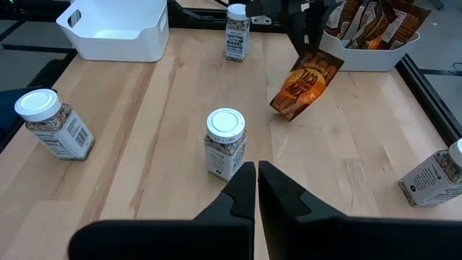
Prompt: longest dimension the white-lidded spice jar at pixel (x=55, y=123)
a) 3.3 cm b) 10.8 cm c) 4.9 cm d) 7.2 cm
Response: b)

Prompt: Find the true width of the white-lidded spice jar at pixel (x=55, y=123).
a) 5.5 cm b) 2.5 cm
Response: a)

Prompt: The white-lidded spice jar at pixel (x=55, y=123) is how far from the camera?
a) 28.6 cm b) 8.9 cm c) 51.1 cm d) 16.0 cm
Response: a)

